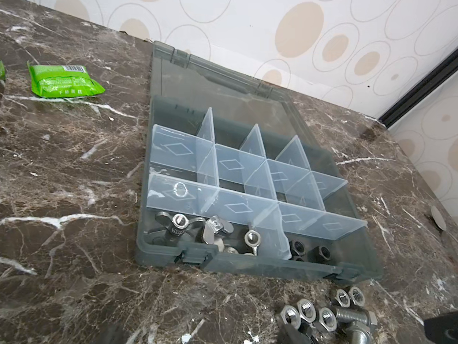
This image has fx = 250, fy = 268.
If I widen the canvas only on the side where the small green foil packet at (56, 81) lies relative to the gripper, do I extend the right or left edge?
Left.

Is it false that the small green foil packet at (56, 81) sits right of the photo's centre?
Yes.

